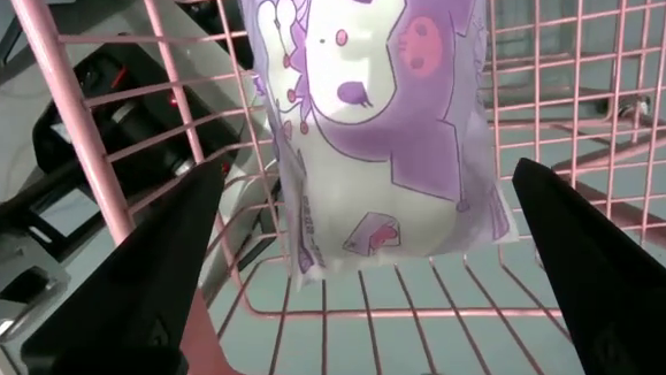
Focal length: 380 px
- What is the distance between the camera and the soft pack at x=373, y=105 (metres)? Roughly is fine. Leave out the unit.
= 0.12
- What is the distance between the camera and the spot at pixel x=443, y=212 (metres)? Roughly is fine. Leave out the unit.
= 0.13
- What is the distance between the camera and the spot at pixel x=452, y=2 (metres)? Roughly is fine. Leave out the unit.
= 0.11
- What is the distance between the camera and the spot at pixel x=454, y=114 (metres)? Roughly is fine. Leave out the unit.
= 0.12
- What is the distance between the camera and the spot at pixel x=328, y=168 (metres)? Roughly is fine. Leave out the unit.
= 0.13
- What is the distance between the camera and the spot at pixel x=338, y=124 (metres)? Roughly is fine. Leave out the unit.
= 0.12
